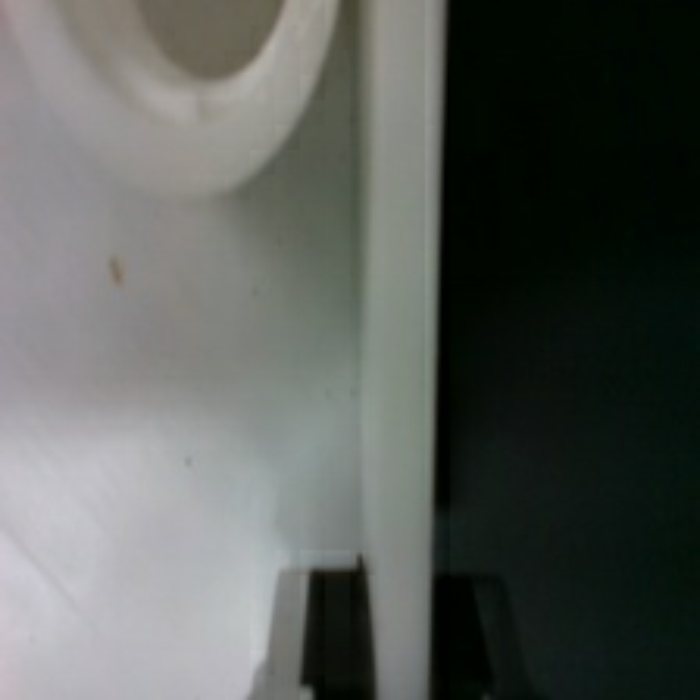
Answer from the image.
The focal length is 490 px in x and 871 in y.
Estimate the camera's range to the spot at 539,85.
About 11.2 cm.
